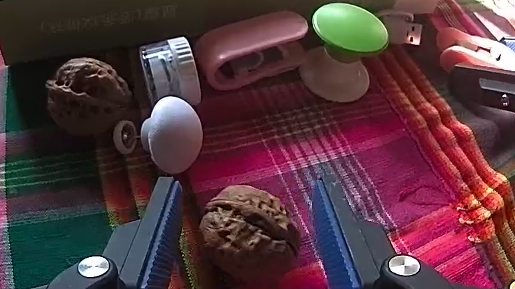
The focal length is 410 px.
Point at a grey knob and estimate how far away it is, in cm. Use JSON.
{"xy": [173, 135], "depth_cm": 13.0}
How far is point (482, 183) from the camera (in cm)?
15.4
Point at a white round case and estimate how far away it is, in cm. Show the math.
Location: (167, 71)
Edge pixels: (146, 81), (196, 68)
Apparent span = √((196 - 146)² + (81 - 68)²) = 52 px
Real span ≈ 1.9 cm
Depth = focal length × real span / apparent span = 410 × 1.9 / 52 = 15.0 cm
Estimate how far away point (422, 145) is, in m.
0.166
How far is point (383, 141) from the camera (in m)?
0.165
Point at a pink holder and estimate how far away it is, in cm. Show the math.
Location: (247, 52)
Edge pixels: (244, 20), (264, 78)
Apparent span = √((264 - 244)² + (78 - 20)²) = 61 px
Real span ≈ 2.6 cm
Depth = focal length × real span / apparent span = 410 × 2.6 / 61 = 17.5 cm
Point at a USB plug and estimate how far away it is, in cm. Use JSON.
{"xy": [411, 31], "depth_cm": 20.9}
